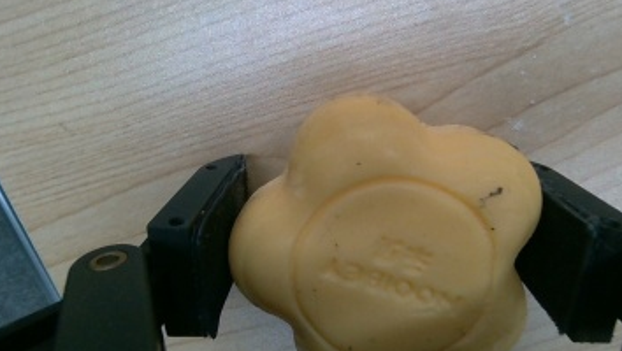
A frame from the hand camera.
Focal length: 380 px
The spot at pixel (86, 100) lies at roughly ten centimetres from the camera.
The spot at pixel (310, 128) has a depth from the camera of seven centimetres.
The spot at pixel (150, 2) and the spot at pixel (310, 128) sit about six centimetres from each other.
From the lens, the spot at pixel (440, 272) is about six centimetres away.
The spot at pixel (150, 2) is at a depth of ten centimetres.
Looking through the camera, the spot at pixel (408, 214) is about six centimetres away.
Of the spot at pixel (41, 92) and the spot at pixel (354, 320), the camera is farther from the spot at pixel (41, 92).
